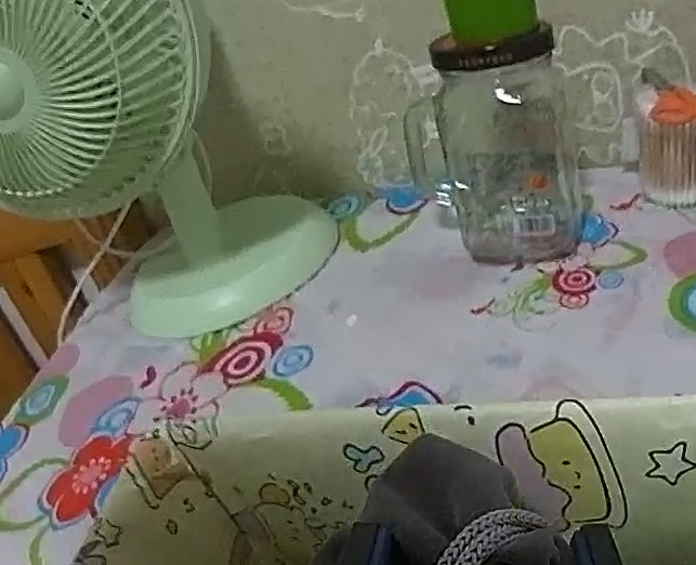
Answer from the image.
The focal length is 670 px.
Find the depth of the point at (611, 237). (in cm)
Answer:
Around 40.5 cm
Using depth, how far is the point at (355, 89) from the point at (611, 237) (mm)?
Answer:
Around 241 mm
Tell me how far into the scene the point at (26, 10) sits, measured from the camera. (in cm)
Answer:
Around 30.1 cm
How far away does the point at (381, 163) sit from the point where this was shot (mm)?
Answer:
Around 560 mm
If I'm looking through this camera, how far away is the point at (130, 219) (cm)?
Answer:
Around 63.7 cm
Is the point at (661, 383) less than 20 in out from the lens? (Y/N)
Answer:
Y
